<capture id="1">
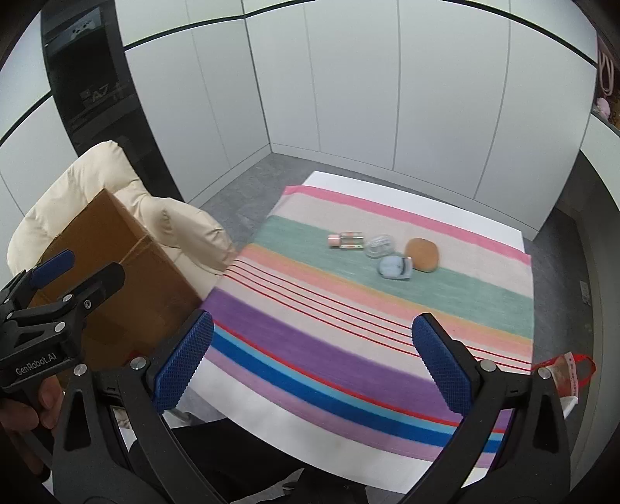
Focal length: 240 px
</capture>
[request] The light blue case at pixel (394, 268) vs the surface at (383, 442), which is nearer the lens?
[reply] The surface at (383, 442)
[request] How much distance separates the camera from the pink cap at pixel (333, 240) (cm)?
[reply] 41.2 cm
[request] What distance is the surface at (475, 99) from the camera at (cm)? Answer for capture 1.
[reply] 67.8 cm
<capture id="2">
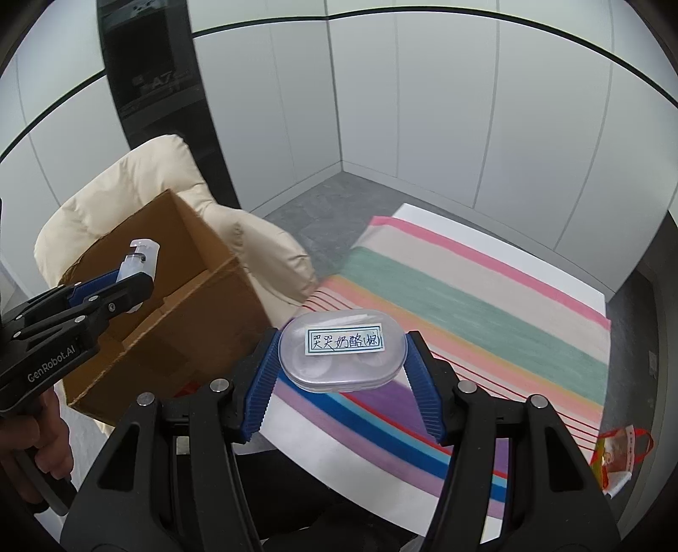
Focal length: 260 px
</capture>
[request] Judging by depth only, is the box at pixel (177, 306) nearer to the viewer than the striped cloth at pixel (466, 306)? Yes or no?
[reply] Yes
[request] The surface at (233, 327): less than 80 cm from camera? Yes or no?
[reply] Yes
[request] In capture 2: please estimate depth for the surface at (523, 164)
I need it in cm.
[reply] 83.9 cm
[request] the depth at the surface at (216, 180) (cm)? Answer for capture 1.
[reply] 135.9 cm
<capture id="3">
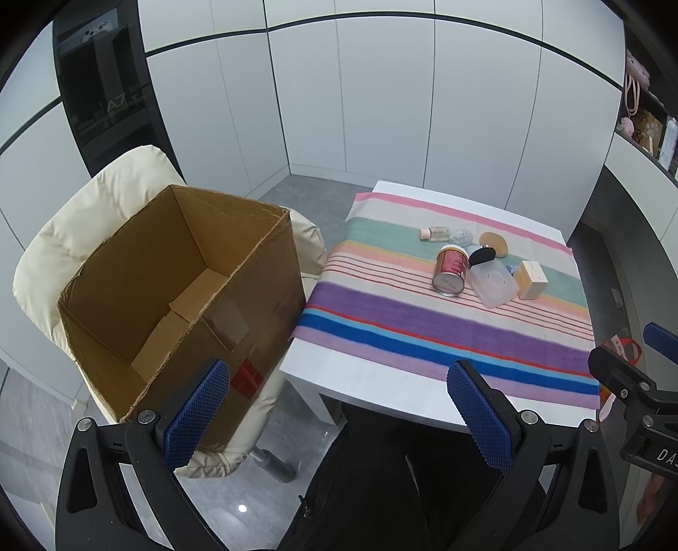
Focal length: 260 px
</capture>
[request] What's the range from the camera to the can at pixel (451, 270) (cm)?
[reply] 37.7 cm
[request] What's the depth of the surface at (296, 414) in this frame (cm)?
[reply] 73.0 cm
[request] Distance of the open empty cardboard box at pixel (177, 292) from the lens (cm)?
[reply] 47.3 cm
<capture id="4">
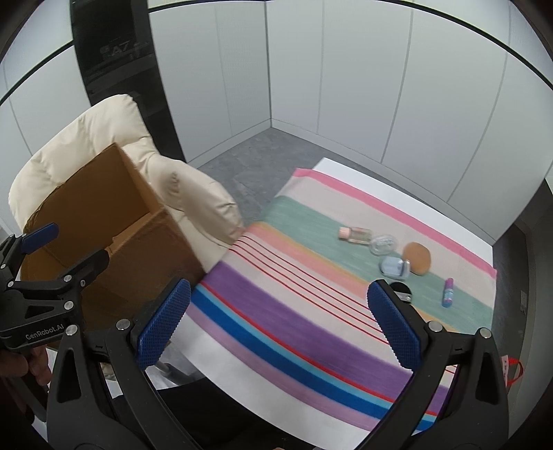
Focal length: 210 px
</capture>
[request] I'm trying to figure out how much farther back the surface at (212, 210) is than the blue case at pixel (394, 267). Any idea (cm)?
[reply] 6.4 cm
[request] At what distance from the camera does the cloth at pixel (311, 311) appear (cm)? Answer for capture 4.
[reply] 30.3 cm
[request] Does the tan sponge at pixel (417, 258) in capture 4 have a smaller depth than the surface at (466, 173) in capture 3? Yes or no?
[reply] Yes
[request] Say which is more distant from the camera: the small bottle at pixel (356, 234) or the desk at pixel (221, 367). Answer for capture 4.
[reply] The small bottle
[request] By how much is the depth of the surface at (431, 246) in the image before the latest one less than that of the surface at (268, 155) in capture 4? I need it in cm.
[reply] 85.7 cm
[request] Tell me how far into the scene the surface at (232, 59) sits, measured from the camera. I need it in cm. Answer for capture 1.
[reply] 101.5 cm
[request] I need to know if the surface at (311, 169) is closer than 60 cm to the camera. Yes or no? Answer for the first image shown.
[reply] No
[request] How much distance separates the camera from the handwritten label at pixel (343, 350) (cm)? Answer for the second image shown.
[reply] 11.0 cm
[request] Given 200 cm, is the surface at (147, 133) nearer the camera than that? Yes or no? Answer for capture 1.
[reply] Yes
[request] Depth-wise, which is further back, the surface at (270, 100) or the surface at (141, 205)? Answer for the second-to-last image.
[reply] The surface at (270, 100)
